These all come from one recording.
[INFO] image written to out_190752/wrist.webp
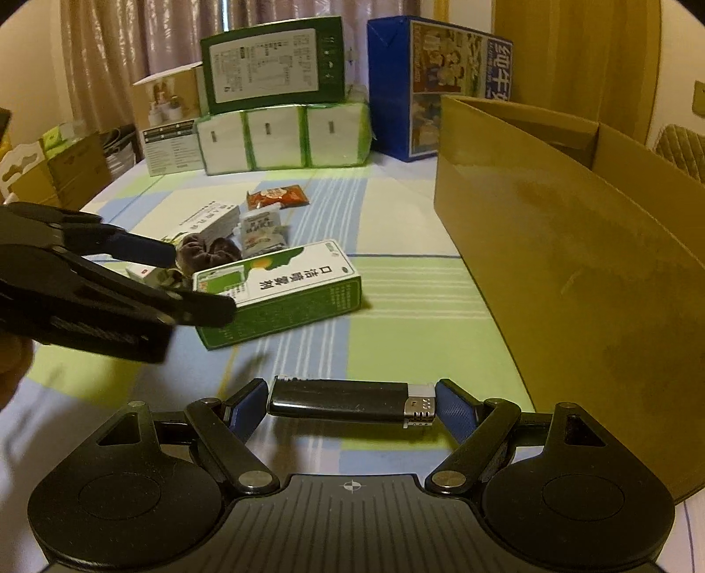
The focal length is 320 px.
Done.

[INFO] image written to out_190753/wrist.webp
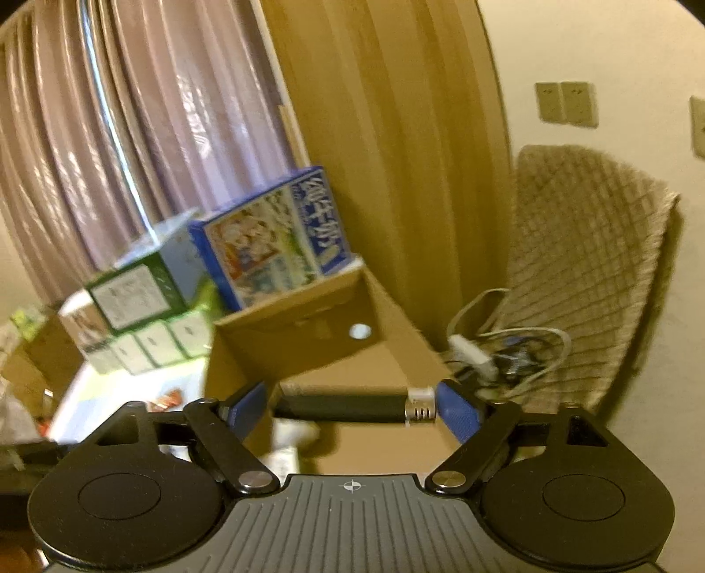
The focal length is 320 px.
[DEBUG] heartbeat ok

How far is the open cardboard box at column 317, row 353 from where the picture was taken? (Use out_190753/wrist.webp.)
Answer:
Depth: 46.4 cm.
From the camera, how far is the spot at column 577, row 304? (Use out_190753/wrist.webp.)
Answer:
The spot at column 577, row 304 sits about 55.2 cm away.
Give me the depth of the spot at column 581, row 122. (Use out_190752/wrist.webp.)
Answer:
26.0 cm.
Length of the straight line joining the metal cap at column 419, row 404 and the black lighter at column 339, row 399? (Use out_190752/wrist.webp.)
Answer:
3.4 cm
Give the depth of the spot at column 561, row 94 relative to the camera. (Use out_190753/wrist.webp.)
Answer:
It's 45.2 cm away.
